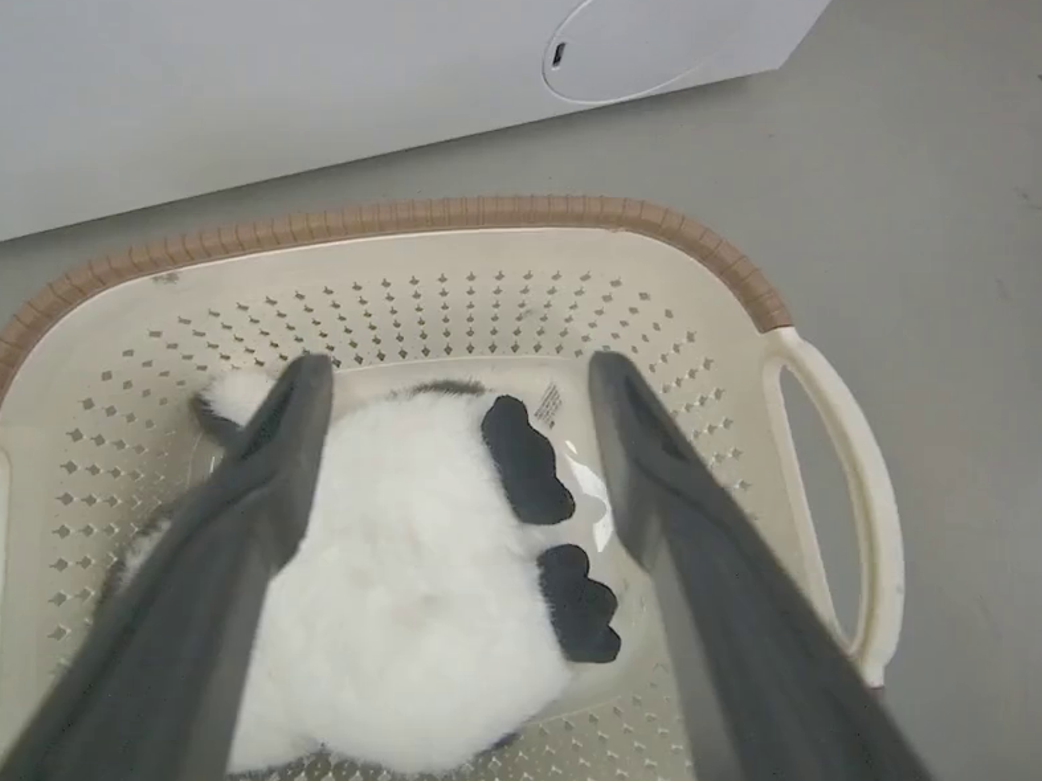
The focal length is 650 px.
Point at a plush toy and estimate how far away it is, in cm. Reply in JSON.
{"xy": [413, 591], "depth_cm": 23.4}
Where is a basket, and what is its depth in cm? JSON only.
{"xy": [426, 217], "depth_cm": 24.6}
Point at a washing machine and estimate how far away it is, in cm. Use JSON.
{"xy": [162, 33], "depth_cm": 26.1}
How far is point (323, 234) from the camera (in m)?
0.248
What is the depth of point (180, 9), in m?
0.253
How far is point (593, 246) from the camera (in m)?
0.256
